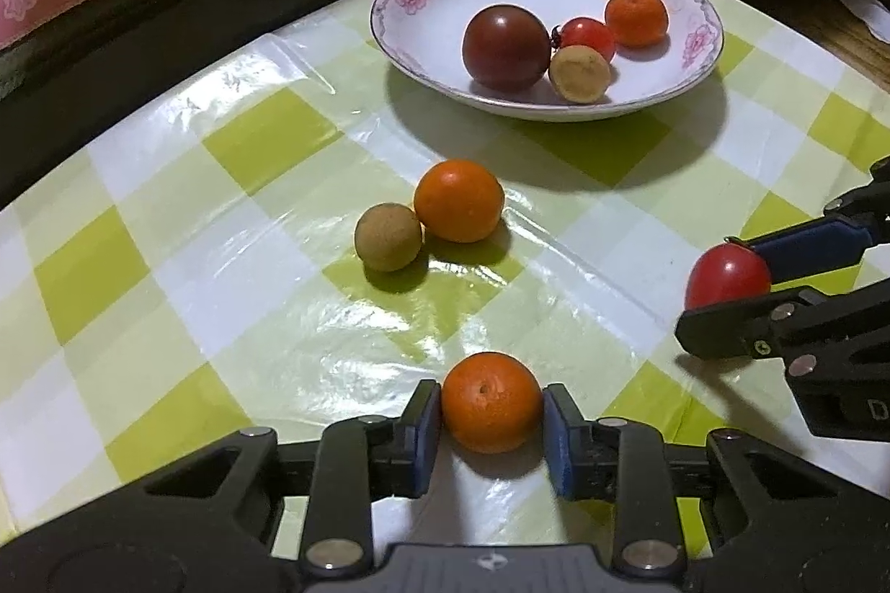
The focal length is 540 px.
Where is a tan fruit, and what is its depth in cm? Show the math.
Pixel: (388, 236)
Edges: (370, 207), (404, 268)
Apparent size = √((404 − 370)² + (268 − 207)²) = 70 px
Actual size ≈ 2.5 cm
Distance from the camera = focal length × actual size / apparent size = 540 × 2.5 / 70 = 19.3 cm
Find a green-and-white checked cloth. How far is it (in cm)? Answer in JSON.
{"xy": [199, 274], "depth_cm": 19.9}
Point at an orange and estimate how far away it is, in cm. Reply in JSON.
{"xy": [636, 19], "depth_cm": 25.4}
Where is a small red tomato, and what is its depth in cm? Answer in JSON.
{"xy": [588, 37], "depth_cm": 24.3}
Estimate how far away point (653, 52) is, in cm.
26.7
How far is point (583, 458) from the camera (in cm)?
10.5
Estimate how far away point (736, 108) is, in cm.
25.6
